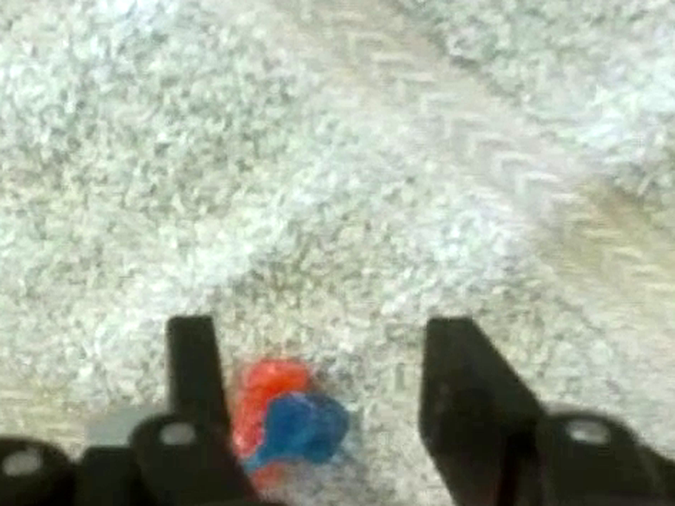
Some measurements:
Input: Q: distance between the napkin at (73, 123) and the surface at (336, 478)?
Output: approx. 8.6 centimeters
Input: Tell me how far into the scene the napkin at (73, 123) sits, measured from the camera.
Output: approx. 18.8 centimeters
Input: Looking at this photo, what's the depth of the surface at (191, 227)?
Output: approx. 19.5 centimeters
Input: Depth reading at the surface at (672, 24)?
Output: approx. 19.8 centimeters
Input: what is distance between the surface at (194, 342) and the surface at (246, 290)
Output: approx. 4.5 centimeters
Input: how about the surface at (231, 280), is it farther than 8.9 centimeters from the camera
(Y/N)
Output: Y
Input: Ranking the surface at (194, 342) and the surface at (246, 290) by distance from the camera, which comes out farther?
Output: the surface at (246, 290)
